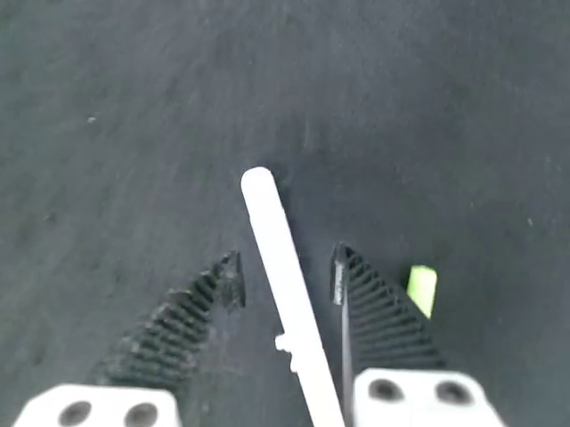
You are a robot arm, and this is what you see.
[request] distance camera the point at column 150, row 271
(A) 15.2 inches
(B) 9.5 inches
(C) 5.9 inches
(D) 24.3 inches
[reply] (C) 5.9 inches
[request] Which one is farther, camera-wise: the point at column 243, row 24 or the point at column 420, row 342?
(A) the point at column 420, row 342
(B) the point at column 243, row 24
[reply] (B) the point at column 243, row 24
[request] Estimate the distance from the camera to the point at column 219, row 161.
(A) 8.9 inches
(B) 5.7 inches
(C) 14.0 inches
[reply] (B) 5.7 inches
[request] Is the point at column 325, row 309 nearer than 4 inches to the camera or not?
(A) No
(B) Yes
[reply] (A) No
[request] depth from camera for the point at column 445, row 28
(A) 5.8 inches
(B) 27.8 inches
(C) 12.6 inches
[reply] (A) 5.8 inches
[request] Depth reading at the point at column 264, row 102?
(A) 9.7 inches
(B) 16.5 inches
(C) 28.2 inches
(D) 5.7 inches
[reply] (D) 5.7 inches
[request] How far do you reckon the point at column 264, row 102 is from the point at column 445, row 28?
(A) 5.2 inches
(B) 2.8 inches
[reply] (B) 2.8 inches
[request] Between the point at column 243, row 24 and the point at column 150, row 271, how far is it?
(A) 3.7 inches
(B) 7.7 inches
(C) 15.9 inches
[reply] (A) 3.7 inches
